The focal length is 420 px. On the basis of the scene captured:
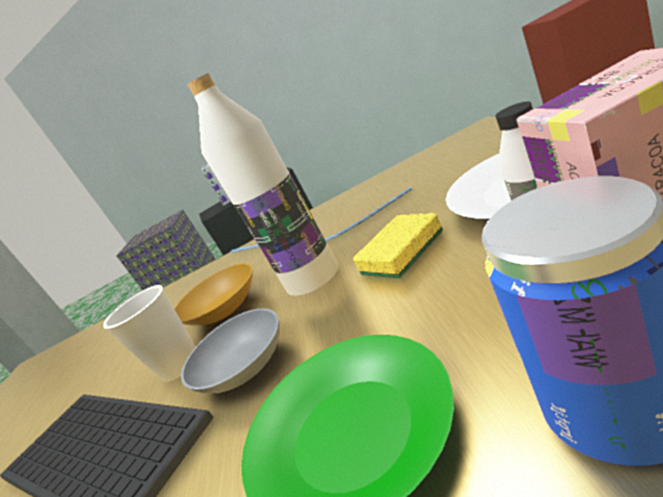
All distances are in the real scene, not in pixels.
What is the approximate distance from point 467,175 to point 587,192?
16.99 inches

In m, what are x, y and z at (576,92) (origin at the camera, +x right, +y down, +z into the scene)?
(0.157, -0.100, 0.275)

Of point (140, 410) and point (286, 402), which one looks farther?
point (140, 410)

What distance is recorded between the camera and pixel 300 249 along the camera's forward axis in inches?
22.26

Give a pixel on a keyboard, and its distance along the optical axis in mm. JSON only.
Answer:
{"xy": [106, 459], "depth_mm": 437}

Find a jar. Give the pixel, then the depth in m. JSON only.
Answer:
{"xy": [600, 316], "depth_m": 0.193}

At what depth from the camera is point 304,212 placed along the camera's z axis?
0.568 metres

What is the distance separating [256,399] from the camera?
17.26 inches

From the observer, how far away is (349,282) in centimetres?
56.2

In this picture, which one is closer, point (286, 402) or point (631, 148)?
point (631, 148)

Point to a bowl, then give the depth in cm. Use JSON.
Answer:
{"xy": [215, 295], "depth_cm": 71.7}

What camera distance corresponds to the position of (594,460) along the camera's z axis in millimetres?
251

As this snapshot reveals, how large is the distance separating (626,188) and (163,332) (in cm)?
49.9

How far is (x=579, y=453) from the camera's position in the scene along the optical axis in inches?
10.13

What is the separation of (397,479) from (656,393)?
0.156 m

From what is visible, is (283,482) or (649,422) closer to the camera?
(649,422)

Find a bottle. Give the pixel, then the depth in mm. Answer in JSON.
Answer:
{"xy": [262, 190], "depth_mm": 529}

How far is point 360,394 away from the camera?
14.64 inches

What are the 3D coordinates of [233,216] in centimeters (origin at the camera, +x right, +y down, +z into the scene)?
(-49.0, -15.8, 206.4)

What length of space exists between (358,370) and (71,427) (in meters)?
0.409

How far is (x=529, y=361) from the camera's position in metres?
0.240
